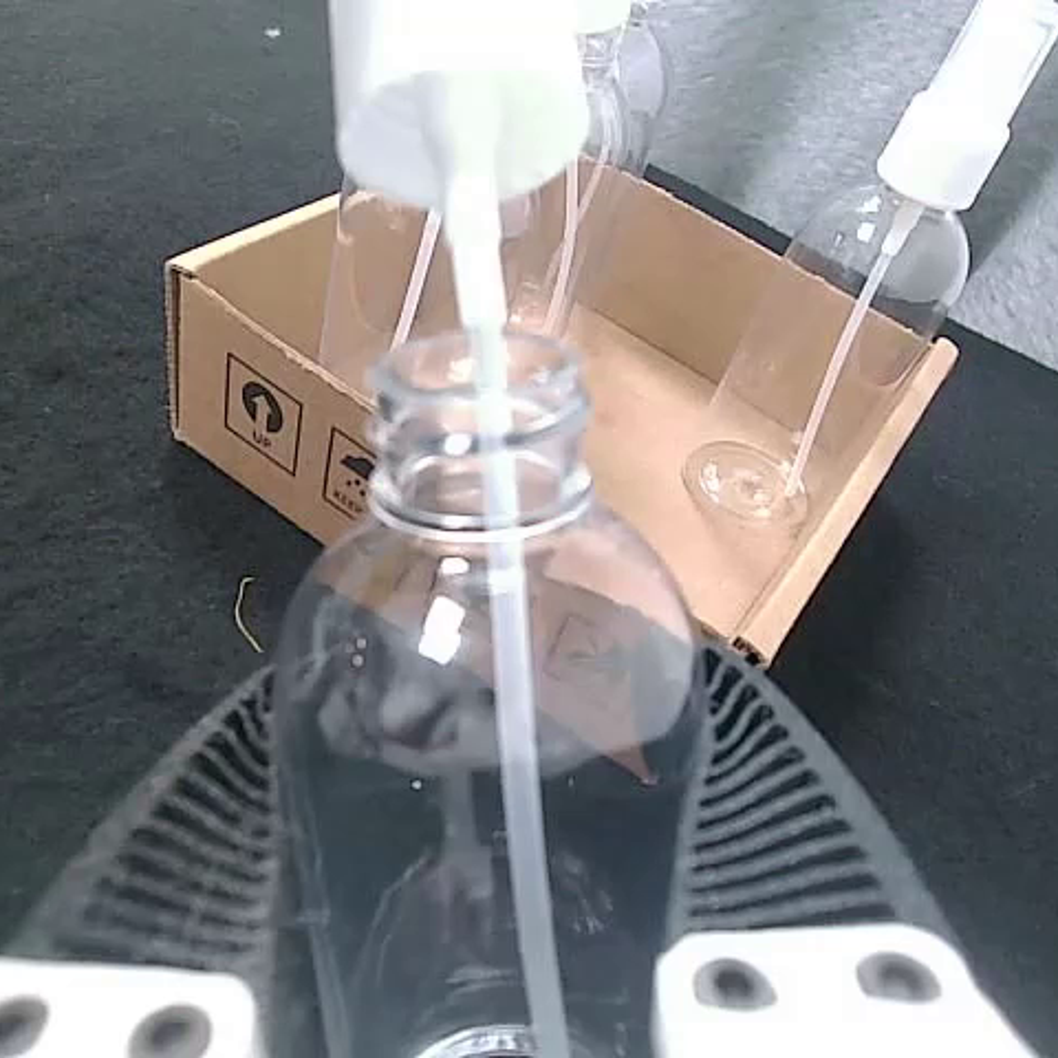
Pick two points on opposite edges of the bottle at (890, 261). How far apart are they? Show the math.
True span ≈ 3.8 cm
Edges: (813, 215), (955, 300)
Apparent span = sqrt((955 - 813)^2 + (300 - 215)^2) = 165 px
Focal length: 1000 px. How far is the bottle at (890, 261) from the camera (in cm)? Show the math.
Distance = focal length * true span / apparent span = 1000 * 3.8 / 165 = 23.0 cm
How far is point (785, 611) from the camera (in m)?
0.187
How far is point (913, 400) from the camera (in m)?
0.246
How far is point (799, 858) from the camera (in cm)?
9.1
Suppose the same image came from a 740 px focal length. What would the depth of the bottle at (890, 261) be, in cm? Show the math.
Distance = focal length * true span / apparent span = 740 * 3.8 / 165 = 17.0 cm
